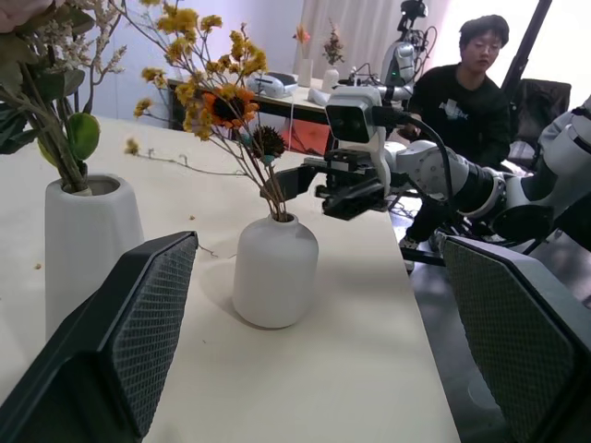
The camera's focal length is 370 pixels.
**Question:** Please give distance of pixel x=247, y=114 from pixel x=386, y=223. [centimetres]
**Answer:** 36.4

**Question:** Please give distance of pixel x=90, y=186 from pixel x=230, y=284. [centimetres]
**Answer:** 18.0

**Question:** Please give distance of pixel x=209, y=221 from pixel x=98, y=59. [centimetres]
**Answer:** 30.4

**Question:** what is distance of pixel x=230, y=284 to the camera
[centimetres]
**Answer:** 36.8

